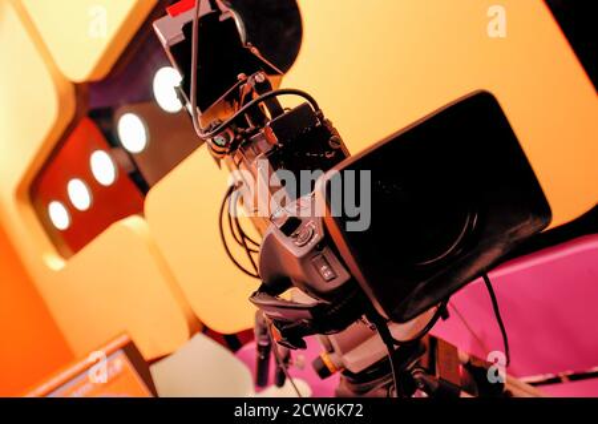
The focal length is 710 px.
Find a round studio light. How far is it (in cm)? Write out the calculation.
Pixel: (168, 89)
Opposite edges: (165, 67), (170, 112)
Apparent span = √((170 − 165)² + (112 − 67)²) = 45 px
Actual span ≈ 15.0 cm
Distance from the camera = focal length × actual span / apparent span = 710 × 15.0 / 45 = 236.7 cm
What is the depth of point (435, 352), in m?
1.67
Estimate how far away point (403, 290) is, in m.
1.29
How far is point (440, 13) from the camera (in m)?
1.73
